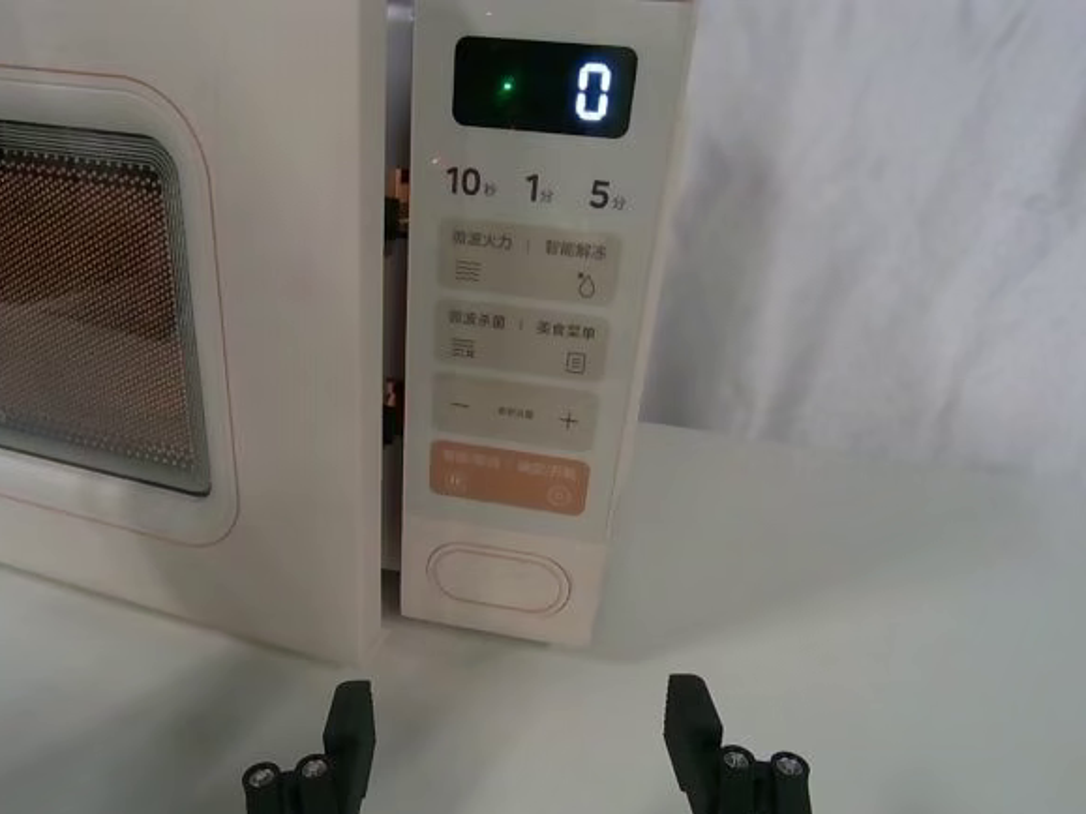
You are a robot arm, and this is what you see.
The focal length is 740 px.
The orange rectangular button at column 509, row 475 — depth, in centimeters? 27.2 centimetres.
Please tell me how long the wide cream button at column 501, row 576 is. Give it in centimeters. 5.7 centimetres.
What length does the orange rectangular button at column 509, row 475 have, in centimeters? 5.9 centimetres.
